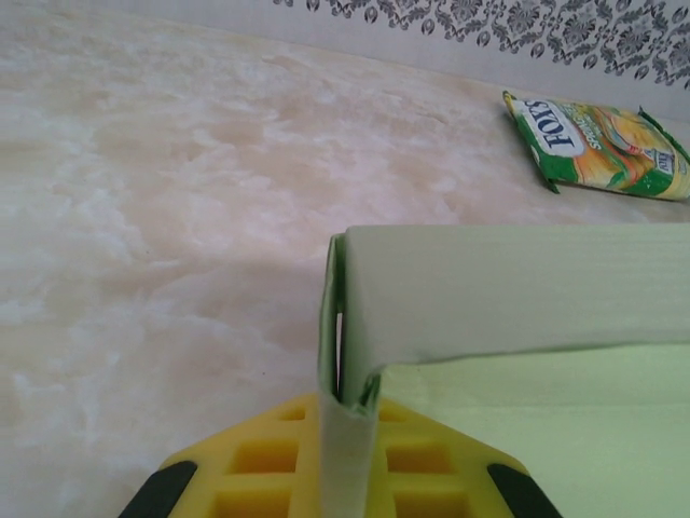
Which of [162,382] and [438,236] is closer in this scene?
[438,236]

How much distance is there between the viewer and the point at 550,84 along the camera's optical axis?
0.464 metres

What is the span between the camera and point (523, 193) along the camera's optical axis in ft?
1.041

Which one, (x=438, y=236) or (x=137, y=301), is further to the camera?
(x=137, y=301)

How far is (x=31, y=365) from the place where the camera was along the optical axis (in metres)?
0.166

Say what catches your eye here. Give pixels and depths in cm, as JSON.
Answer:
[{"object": "pale green paper box", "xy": [518, 292], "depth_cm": 6.0}]

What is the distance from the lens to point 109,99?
0.311 meters

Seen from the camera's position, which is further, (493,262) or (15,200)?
(15,200)

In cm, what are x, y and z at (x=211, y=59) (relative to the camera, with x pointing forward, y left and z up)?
(38.8, 11.6, 18.6)

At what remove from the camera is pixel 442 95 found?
41.8 cm

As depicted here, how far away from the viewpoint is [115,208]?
23.4 cm

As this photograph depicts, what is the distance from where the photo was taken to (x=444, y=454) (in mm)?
67

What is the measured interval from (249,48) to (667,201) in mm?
403

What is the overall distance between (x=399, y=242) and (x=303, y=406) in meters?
0.039

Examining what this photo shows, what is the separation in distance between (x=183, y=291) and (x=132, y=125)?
157 mm

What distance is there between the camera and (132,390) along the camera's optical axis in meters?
0.166

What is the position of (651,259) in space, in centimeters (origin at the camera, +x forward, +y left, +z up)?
(6.5, -4.9, 0.0)

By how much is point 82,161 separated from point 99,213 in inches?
2.04
